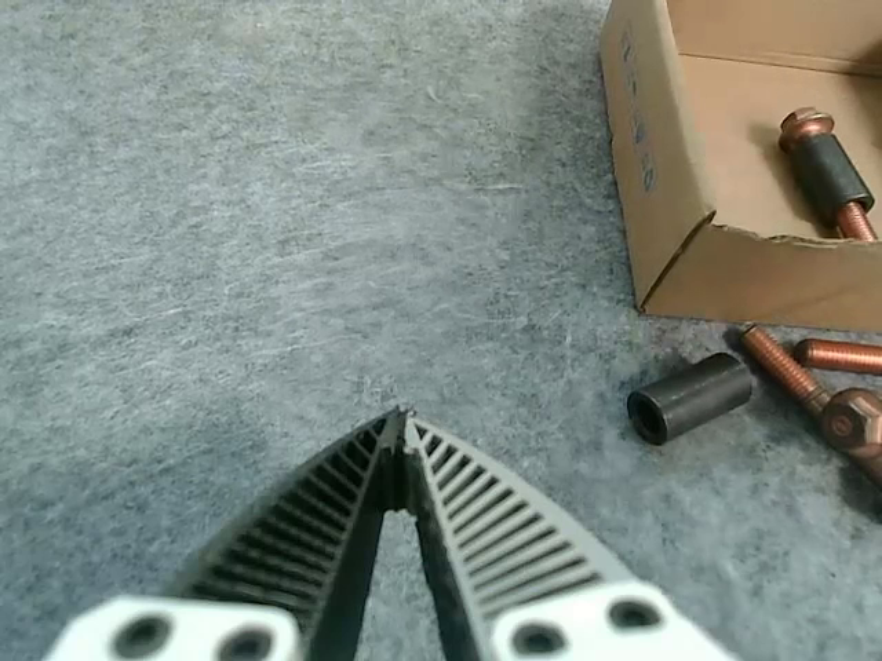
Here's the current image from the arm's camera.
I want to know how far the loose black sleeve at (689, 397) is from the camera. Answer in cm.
18.5 cm.
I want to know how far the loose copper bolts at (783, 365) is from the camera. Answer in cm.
20.3 cm.
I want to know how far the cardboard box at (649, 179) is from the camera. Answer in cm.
21.5 cm.
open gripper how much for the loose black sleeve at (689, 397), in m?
0.017 m.
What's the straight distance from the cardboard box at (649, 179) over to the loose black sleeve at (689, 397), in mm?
78 mm.
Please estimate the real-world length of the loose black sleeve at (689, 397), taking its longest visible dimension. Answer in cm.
3.9 cm.
